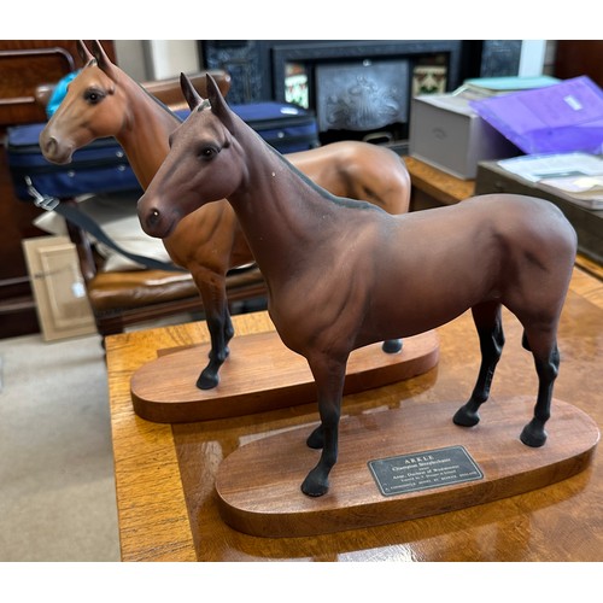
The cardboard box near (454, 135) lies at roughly 1.22m from the camera.
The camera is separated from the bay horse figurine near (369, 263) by 0.71m.
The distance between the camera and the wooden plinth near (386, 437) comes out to 0.78m.
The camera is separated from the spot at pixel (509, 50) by 1.56m.
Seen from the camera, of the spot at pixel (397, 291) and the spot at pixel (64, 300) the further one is the spot at pixel (64, 300).
